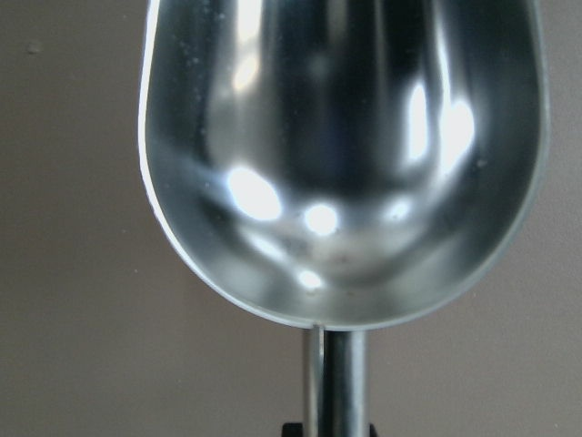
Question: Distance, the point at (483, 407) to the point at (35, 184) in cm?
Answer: 23.1 cm.

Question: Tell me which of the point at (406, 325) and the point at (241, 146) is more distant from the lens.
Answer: The point at (406, 325).

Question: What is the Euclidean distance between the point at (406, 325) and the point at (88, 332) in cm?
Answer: 14.8 cm.

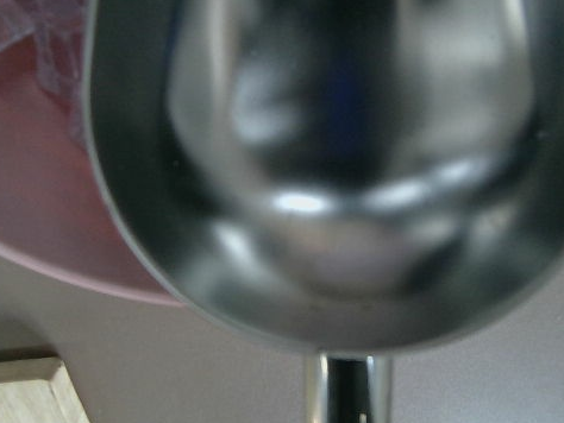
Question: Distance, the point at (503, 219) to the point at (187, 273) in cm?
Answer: 6.7 cm.

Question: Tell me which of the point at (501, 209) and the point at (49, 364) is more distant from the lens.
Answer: The point at (49, 364).

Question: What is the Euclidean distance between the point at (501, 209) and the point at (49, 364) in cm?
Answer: 22.9 cm.

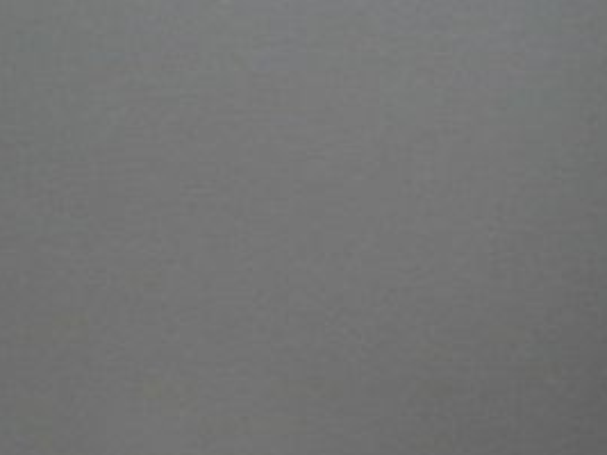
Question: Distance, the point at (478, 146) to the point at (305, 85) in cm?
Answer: 3.5 cm.

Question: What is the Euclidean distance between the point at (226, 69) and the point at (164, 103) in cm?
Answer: 1.4 cm.

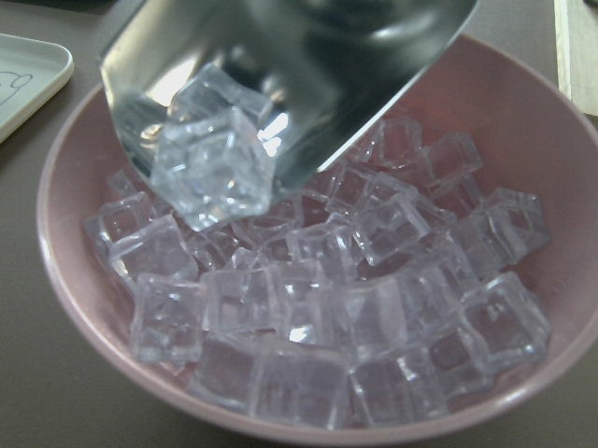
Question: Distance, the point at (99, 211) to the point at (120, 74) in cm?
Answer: 6.1 cm.

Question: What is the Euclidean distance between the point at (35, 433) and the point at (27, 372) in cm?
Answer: 3.0 cm.

